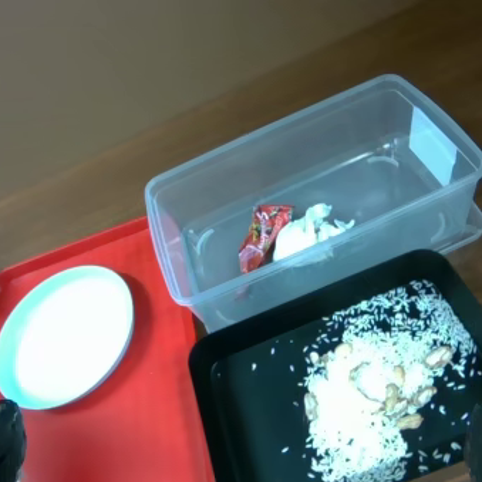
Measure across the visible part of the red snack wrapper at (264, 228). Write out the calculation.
True span ≈ 9.0 cm
Opposite edges: (240, 268), (278, 205)
Span in the image = √((278 − 240)² + (268 − 205)²) = 74 px
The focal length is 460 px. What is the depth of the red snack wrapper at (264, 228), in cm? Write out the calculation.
Depth = focal length × true span ÷ span in the image = 460 × 9.0 ÷ 74 = 55.9 cm
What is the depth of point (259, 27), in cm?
70.4
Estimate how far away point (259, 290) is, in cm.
45.5
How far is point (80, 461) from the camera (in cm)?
46.2
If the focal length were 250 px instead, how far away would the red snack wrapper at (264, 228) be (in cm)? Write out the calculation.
Depth = focal length × true span ÷ span in the image = 250 × 9.0 ÷ 74 = 30.4 cm
